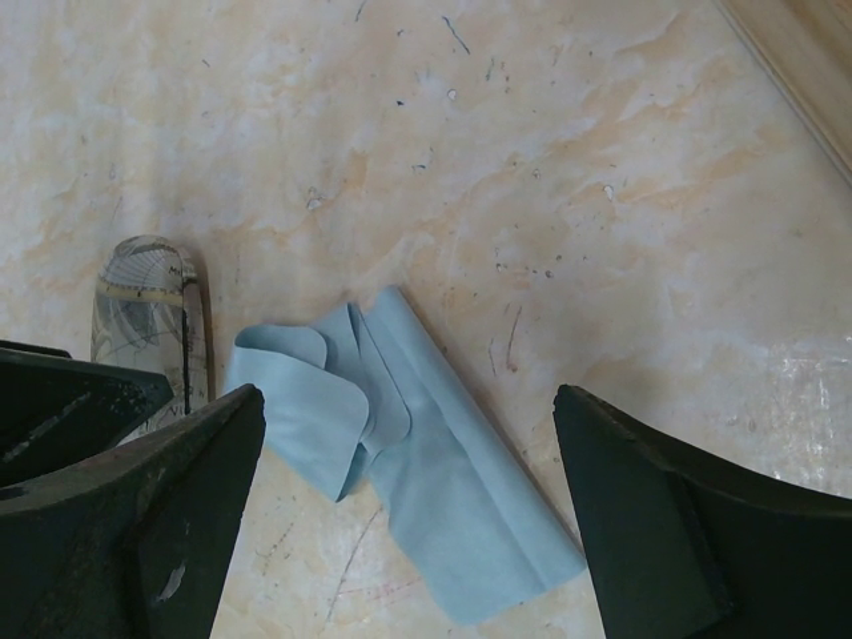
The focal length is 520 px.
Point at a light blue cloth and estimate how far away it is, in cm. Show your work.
Pixel: (365, 400)
Opposite edges: (304, 328), (500, 610)
Size in pixels = √((500 - 304)² + (610 - 328)²) = 343 px
True size ≈ 14.4 cm
Depth = focal length × true size / size in pixels = 520 × 14.4 / 343 = 21.8 cm
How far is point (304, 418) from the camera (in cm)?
23.1
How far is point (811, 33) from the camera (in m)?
0.15
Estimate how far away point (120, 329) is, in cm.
25.1
